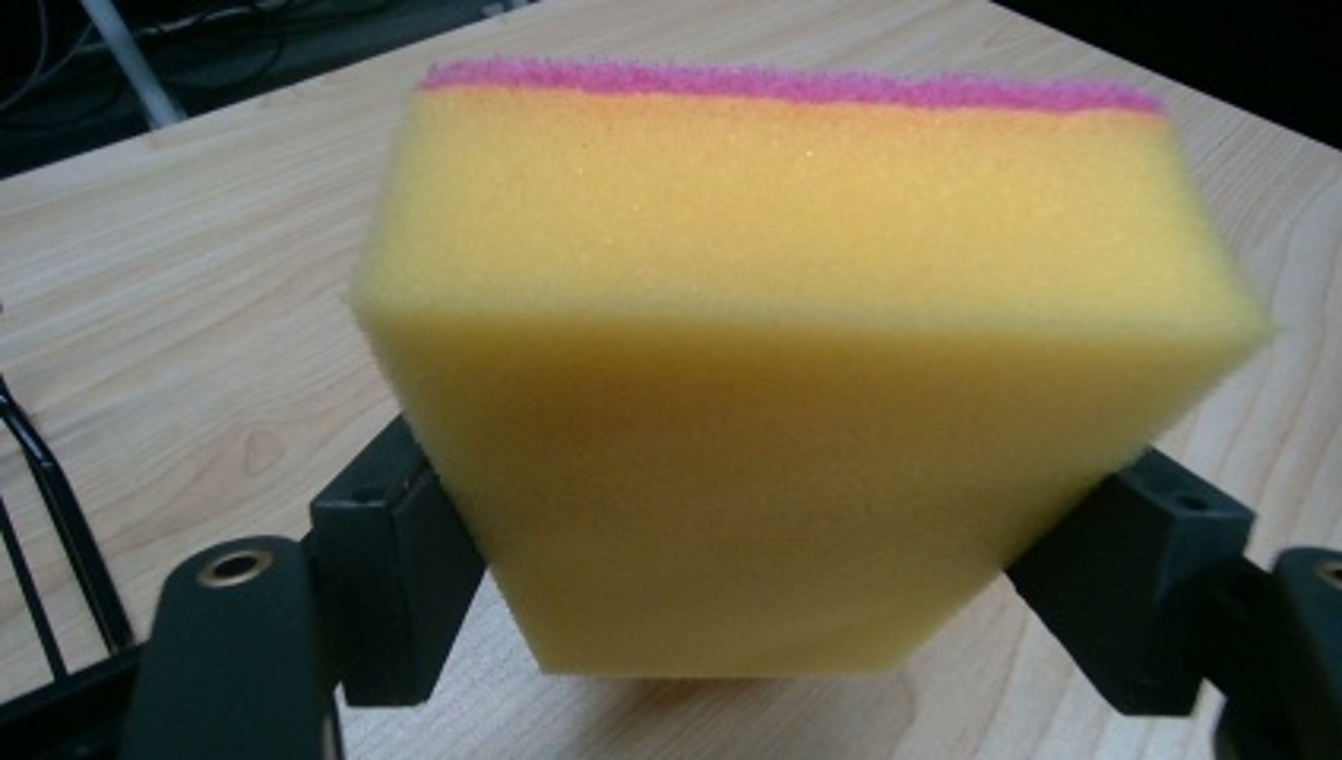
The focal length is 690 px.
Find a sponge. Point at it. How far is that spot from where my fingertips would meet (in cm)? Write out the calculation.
Where the fingertips would meet: pixel (729, 426), depth ≈ 11.4 cm
Sponge: pixel (808, 365), depth ≈ 4.8 cm
Forward = object depth − fingertip depth = 4.8 − 11.4 = -6.6 cm
Right of the fingertips ≈ 0.0 cm
Down from the fingertips ≈ -0.8 cm
Total distance = √(forward² + right² + down²) = √((-6.6)² + 0.0² + (-0.8)²) = 6.6 cm
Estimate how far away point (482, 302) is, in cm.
4.4
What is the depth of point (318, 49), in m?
1.537
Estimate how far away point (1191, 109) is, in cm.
32.4
